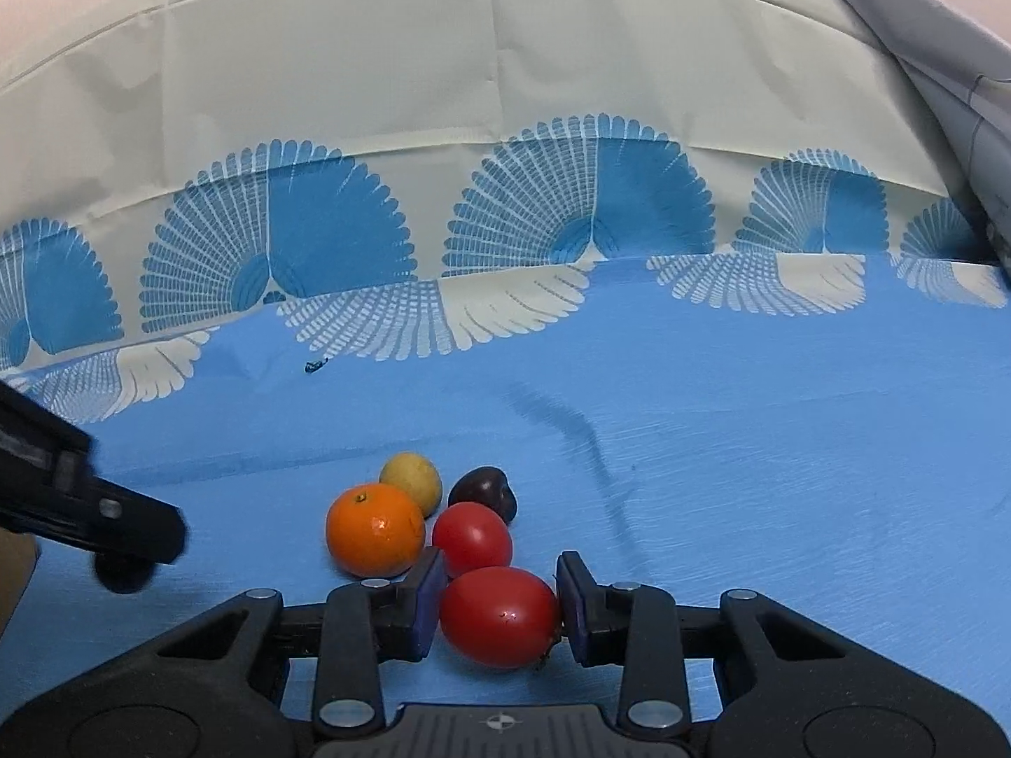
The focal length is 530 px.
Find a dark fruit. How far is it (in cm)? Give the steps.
Location: (486, 488)
Opposite edges: (457, 481), (516, 500)
Span in pixels = √((516 - 457)² + (500 - 481)²) = 62 px
Physical span ≈ 2.5 cm
Depth = focal length × physical span / span in pixels = 530 × 2.5 / 62 = 21.4 cm
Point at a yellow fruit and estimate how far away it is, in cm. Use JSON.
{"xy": [408, 472], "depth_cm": 21.7}
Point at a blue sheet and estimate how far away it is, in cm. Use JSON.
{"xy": [867, 465], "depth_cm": 21.4}
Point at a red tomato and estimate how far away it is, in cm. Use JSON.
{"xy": [501, 617], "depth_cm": 12.3}
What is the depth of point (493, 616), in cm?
12.3
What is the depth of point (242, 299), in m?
0.43
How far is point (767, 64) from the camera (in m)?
0.41
